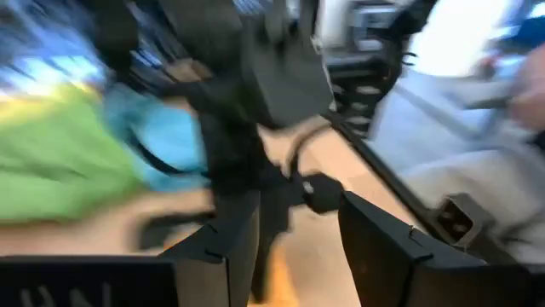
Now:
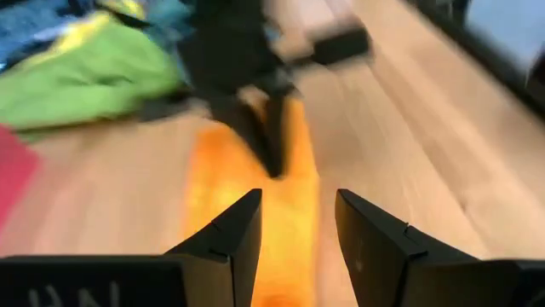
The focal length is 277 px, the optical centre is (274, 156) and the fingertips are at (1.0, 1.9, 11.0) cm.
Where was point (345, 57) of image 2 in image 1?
[326, 210]
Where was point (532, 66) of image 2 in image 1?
[438, 206]
